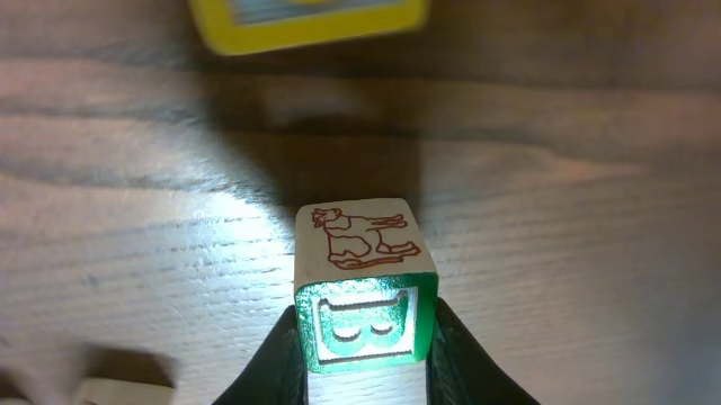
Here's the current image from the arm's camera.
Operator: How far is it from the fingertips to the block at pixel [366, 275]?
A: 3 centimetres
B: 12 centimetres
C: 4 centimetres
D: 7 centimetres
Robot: A
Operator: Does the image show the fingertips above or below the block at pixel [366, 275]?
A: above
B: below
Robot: B
